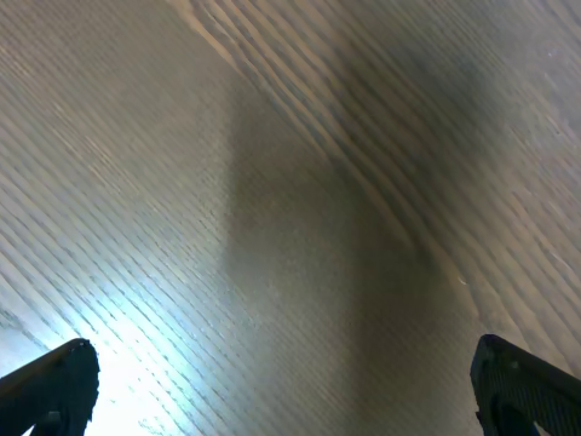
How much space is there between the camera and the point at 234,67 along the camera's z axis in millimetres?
240

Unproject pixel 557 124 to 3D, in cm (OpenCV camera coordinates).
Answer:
(18.4, -6.5, 27.6)

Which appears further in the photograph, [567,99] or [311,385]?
[567,99]

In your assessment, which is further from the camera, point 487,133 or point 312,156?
point 487,133

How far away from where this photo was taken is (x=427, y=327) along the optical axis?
9.89 inches

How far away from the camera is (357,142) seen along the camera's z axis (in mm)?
250

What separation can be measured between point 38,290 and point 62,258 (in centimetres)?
2.1

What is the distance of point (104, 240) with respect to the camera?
0.724ft

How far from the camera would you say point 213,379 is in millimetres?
227

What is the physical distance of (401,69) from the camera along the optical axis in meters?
0.26

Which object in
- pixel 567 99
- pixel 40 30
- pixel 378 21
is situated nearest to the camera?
pixel 40 30

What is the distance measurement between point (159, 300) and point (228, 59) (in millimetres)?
150

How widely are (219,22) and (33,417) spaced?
0.756 ft

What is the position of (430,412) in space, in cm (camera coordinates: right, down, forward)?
(8.8, 12.2, 24.8)

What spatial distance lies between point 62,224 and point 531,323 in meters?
0.30

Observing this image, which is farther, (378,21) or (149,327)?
(378,21)

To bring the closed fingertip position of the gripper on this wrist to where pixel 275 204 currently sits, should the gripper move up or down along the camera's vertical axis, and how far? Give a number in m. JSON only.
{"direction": "up", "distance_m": 0.042}

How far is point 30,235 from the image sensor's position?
0.21 m

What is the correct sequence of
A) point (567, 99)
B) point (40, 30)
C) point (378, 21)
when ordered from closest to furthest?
point (40, 30) → point (378, 21) → point (567, 99)

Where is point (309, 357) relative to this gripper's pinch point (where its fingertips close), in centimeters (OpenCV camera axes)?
(1.6, 5.0, 14.2)

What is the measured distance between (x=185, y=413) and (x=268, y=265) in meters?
0.10

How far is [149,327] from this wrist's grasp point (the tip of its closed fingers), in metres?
0.15

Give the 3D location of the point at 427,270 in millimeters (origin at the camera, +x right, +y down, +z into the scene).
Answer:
(87, 33, 253)

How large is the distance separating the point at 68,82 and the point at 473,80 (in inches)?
10.08

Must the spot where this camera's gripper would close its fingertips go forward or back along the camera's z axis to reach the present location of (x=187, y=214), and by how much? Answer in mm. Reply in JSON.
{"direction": "forward", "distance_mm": 134}

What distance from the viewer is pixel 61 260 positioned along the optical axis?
0.22 meters

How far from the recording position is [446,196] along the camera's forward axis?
0.848ft
